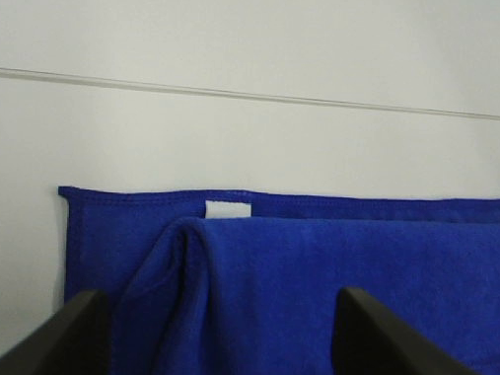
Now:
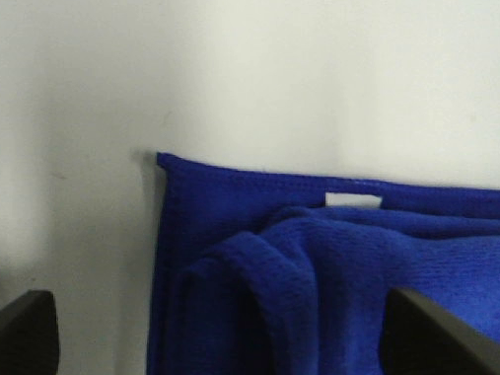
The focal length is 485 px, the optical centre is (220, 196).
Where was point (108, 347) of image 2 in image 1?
out of view
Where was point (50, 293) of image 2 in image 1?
on the gripper
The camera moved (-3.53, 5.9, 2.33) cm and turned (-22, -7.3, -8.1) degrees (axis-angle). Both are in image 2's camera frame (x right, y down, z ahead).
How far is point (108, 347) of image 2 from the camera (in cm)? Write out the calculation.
Match in image 1: out of view, so can't triangulate
Estimated depth ≈ 15.1 cm
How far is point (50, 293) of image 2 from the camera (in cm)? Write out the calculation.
Match in image 1: it moves with the camera, so can't triangulate
Estimated depth ≈ 11.4 cm
